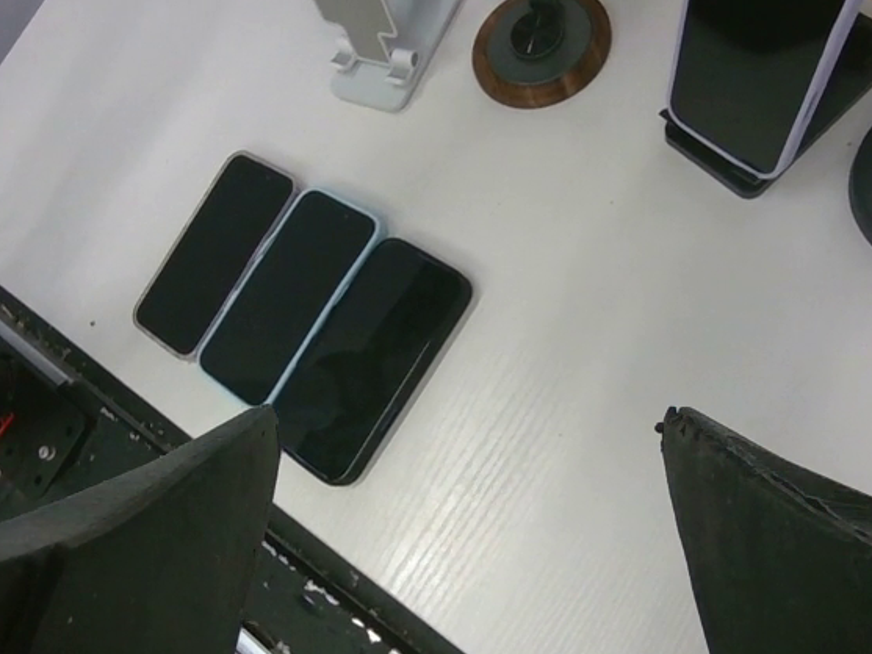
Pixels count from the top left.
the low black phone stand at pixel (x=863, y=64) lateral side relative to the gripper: right
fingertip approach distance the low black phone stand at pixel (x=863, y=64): 27.3 centimeters
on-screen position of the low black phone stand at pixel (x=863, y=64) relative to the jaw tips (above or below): above
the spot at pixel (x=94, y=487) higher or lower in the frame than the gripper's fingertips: lower
